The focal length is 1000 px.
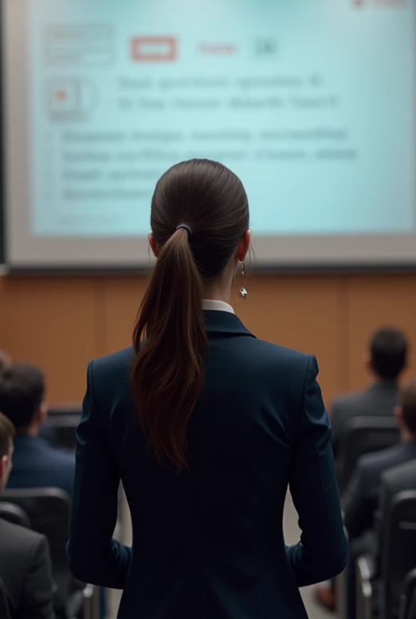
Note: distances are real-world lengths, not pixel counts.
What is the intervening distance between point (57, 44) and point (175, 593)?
612cm

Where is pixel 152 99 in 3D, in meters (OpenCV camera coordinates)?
(-0.39, -1.46, 6.99)

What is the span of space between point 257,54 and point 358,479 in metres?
4.41

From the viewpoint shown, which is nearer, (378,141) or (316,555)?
(316,555)

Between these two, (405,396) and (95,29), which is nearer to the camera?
(405,396)

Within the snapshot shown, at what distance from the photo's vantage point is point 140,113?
7002mm

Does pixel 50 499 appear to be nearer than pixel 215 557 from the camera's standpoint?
No

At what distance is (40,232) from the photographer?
710cm

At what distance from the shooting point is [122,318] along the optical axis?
722 centimetres

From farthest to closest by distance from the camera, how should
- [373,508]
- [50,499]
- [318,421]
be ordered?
[373,508] > [50,499] > [318,421]

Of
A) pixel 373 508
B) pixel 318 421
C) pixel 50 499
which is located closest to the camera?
pixel 318 421

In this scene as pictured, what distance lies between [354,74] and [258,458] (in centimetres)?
590

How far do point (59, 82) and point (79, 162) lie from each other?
572 millimetres

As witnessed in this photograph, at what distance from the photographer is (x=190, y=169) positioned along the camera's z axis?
1.43 metres

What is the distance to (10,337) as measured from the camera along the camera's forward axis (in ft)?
23.8

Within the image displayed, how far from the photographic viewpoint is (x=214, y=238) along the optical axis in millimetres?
1407

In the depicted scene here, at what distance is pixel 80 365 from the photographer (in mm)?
7283

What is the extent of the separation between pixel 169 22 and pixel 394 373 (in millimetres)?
3701

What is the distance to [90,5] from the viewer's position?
696 centimetres

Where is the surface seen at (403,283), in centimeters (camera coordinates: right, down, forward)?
(139, -18, 712)

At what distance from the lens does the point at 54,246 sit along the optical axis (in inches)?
280

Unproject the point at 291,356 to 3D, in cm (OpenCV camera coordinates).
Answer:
(12, 7, 140)

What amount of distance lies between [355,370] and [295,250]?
973 mm
